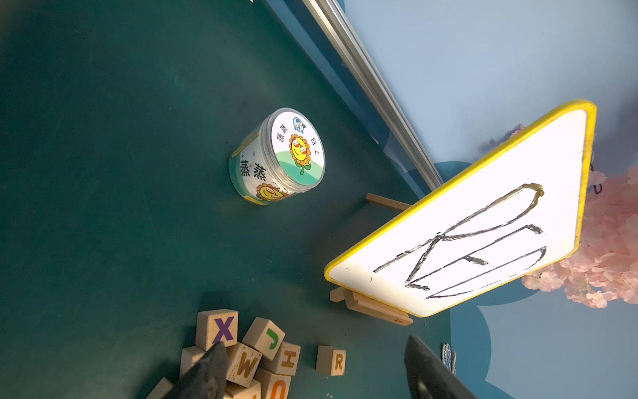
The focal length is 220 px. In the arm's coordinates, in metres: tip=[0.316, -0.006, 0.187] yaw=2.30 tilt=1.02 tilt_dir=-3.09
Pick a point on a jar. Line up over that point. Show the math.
Jar: pixel (276, 158)
Going straight down, the gripper lands at: (183, 309)
Offset right in the image ≈ 0.037 m
Offset up in the image ≈ 0.129 m
Image right, in the arm's axes = (cos(yaw), sin(yaw)) = (cos(2.30), sin(2.30)) = (-0.666, 0.746)
Image up, in the arm's axes = (-sin(yaw), cos(yaw)) = (-0.746, -0.666)
Move = offset right * image right + offset up * image up = 0.037 * (-0.666, 0.746) + 0.129 * (-0.746, -0.666) = (-0.121, -0.058) m
Target = tip + move = (0.316, -0.006) + (-0.121, -0.058) = (0.195, -0.064) m
Distance to move = sqrt((-0.121)^2 + (-0.058)^2) = 0.134 m
Lined up before moving (within 0.02 m)? 0.134 >= 0.02, so no
